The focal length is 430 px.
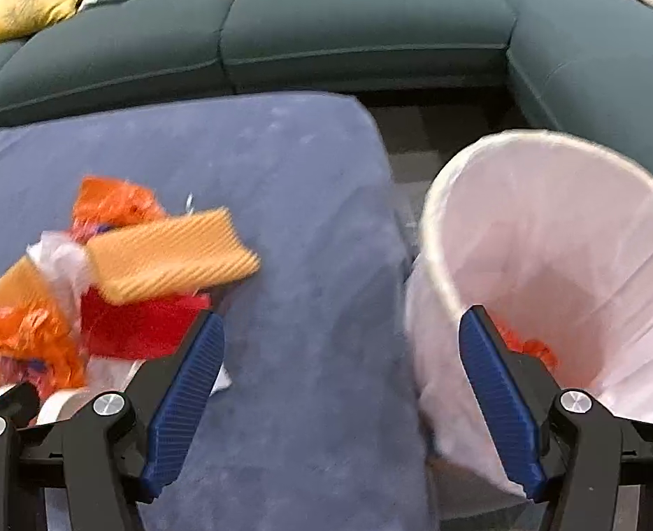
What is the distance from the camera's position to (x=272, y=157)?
450mm

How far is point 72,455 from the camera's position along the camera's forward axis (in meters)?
0.07

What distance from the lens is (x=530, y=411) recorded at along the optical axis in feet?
0.26

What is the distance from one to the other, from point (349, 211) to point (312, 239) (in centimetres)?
4.5

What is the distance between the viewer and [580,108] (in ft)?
2.03

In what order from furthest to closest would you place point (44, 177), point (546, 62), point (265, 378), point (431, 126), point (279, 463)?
point (431, 126) > point (546, 62) > point (44, 177) > point (265, 378) > point (279, 463)

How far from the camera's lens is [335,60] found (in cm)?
89.0

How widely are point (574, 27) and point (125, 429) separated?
1029 mm

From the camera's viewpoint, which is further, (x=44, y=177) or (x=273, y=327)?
(x=44, y=177)

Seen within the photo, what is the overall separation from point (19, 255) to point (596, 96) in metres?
0.87

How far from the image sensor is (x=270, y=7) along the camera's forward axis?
86.8cm

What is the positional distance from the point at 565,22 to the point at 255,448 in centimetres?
99.8

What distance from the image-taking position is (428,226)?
24.4 cm

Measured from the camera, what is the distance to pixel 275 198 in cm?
41.0

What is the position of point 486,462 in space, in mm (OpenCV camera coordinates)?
(101, 131, 248)

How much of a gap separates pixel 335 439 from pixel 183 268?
15.6cm

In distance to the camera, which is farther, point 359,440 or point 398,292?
point 398,292

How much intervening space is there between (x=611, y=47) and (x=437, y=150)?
0.54 meters

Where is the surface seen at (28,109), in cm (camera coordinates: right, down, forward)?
(-80.1, -38.1, 89.7)

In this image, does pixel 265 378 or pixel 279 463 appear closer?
pixel 279 463

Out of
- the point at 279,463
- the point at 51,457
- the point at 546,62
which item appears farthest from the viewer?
the point at 546,62

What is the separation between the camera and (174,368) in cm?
9.8

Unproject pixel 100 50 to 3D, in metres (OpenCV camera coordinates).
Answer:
(-0.566, -0.507, 0.862)
